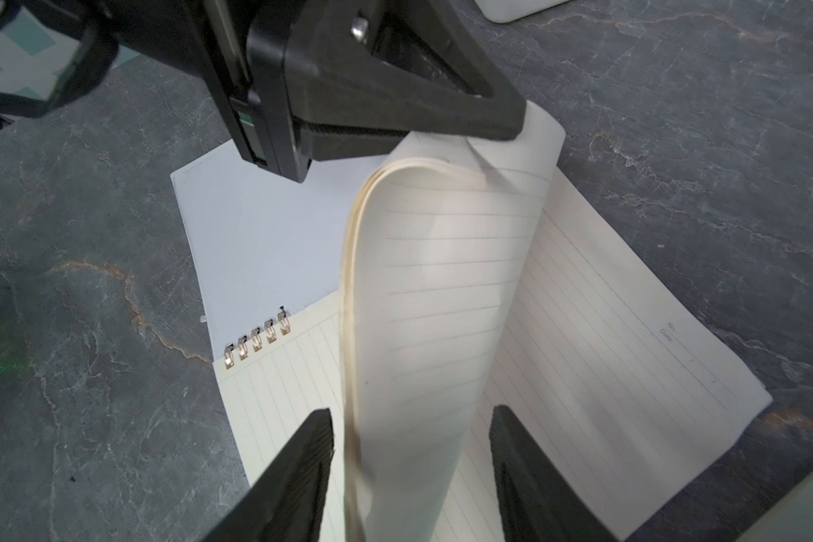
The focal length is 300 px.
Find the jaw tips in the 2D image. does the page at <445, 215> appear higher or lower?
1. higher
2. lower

1

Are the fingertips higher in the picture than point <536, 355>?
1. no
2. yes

1

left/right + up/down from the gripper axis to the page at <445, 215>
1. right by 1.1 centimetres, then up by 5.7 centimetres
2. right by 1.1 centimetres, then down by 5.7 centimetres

1

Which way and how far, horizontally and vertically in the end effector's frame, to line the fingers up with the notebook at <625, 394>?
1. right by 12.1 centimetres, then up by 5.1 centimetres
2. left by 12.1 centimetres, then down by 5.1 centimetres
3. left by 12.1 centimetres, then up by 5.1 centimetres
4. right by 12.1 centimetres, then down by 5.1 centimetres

4

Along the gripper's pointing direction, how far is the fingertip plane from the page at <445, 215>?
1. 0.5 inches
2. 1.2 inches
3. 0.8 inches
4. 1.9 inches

2

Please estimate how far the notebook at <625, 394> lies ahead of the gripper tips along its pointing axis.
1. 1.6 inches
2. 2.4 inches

2

